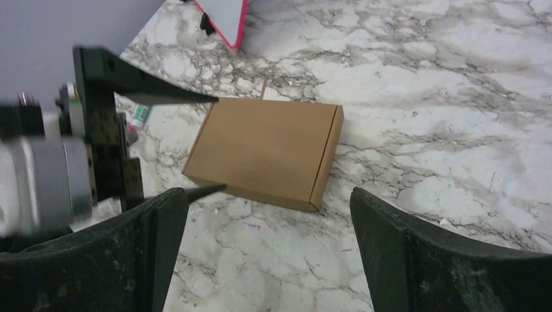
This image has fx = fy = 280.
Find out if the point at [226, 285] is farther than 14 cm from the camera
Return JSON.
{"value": true}

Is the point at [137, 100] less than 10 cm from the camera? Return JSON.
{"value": false}

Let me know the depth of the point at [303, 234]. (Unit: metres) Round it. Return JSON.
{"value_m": 0.34}

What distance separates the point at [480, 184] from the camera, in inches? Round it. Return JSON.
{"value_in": 11}

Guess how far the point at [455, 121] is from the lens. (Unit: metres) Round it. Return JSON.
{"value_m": 0.33}

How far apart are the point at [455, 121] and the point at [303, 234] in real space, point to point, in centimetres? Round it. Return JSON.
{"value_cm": 22}

